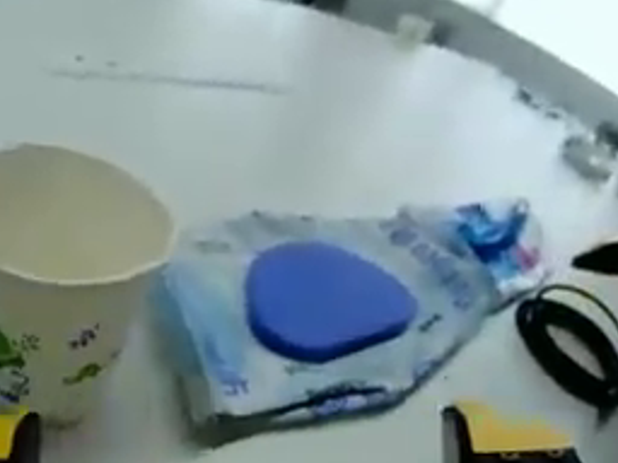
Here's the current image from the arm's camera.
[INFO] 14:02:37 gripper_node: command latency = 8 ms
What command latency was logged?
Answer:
The logged command latency was 8 ms.
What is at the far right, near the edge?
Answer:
A coiled black cable
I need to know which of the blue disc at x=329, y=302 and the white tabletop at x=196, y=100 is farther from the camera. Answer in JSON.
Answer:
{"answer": "white tabletop"}
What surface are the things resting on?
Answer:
They are resting on a smooth white tabletop.
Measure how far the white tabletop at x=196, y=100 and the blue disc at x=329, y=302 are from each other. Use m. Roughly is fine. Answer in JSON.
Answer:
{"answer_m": 0.27}
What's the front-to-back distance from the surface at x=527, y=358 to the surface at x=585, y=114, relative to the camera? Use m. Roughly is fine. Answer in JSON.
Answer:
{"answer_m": 1.82}
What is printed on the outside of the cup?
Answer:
Small green and purple plant-like designs
